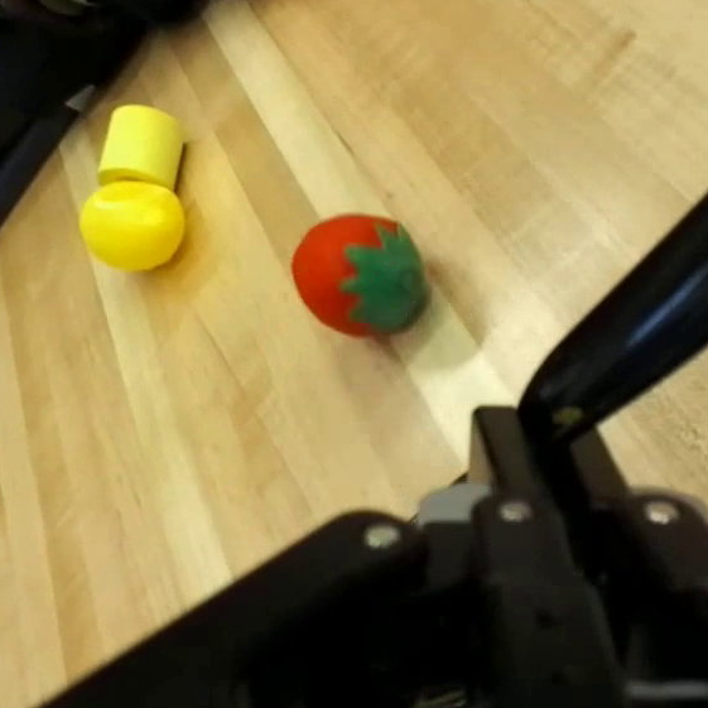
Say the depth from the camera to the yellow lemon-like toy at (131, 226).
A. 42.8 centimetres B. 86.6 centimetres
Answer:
A. 42.8 centimetres
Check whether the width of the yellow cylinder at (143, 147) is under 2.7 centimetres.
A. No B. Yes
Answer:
A. No
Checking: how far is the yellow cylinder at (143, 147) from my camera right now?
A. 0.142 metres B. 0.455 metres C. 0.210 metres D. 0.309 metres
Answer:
B. 0.455 metres
